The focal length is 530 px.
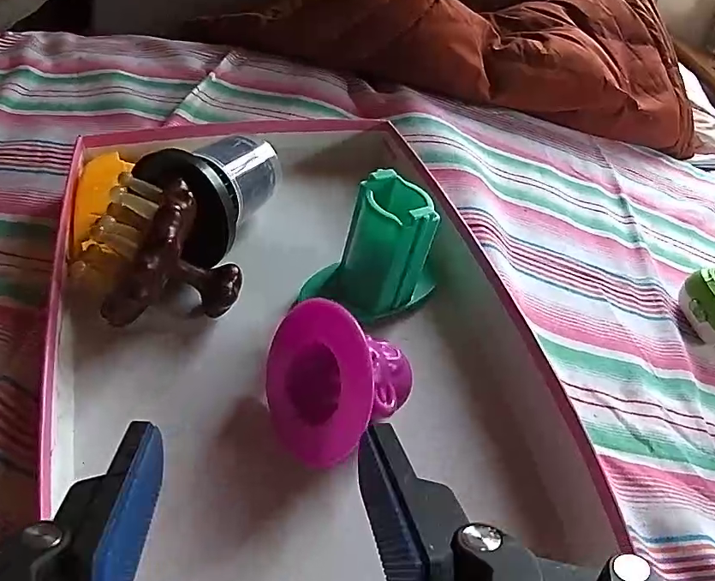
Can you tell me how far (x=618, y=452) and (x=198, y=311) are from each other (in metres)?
0.209

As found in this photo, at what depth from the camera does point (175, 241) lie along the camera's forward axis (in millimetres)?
182

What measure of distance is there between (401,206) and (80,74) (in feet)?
1.018

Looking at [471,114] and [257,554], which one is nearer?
[257,554]

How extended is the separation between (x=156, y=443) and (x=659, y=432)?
246 mm

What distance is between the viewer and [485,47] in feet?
1.414

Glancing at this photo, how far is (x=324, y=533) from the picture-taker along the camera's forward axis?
0.556 feet

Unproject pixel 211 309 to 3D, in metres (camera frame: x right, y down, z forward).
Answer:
(-0.061, 0.008, 0.216)

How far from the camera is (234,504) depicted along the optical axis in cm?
17.0

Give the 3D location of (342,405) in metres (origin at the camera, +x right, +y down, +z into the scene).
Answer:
(-0.004, 0.037, 0.166)

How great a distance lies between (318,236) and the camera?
273 millimetres

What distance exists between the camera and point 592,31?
0.507 m

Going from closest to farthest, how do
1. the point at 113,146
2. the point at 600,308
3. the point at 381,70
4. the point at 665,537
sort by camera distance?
the point at 665,537 → the point at 113,146 → the point at 600,308 → the point at 381,70

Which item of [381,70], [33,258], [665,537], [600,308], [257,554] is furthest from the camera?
[381,70]

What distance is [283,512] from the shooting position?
0.172 metres

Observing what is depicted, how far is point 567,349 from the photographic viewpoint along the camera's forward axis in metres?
0.262

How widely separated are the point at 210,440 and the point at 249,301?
7.2cm

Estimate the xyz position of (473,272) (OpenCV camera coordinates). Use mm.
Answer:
(56, -9, 247)

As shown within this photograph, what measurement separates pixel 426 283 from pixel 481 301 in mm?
29

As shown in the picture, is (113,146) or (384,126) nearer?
(113,146)

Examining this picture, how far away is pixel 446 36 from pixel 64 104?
1.009ft

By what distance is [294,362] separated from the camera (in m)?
0.178

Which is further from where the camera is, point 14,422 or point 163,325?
point 163,325
